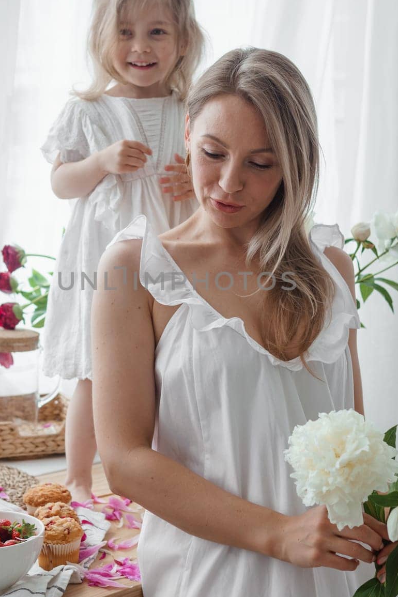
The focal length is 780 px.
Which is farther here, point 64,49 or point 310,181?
point 64,49

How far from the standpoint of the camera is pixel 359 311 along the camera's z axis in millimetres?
1970

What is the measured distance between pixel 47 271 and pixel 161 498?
1.07 metres

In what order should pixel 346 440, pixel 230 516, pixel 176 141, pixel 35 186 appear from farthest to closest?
pixel 35 186 > pixel 176 141 > pixel 230 516 > pixel 346 440

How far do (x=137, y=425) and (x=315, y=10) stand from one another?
3.90 ft

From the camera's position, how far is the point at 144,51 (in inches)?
59.8

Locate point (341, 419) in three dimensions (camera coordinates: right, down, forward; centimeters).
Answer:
(16, 13, 87)

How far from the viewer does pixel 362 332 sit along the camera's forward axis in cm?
196

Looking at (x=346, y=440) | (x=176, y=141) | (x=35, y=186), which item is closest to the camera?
(x=346, y=440)

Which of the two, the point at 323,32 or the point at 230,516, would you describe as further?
the point at 323,32

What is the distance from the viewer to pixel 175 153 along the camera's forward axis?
159 centimetres

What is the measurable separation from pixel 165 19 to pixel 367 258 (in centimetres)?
79

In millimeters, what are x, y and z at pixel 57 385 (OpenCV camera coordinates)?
(-343, 211, 1903)

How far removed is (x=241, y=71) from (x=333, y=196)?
95 cm

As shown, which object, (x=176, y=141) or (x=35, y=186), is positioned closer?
(x=176, y=141)

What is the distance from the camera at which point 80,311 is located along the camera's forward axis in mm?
1553

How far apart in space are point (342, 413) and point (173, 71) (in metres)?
0.99

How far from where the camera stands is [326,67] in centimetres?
193

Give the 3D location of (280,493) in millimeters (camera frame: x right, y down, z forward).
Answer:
(110, 262, 1064)

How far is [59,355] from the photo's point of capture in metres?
1.57

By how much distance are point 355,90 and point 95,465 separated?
3.54 ft

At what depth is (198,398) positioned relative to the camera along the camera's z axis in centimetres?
105

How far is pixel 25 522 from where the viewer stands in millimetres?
1100
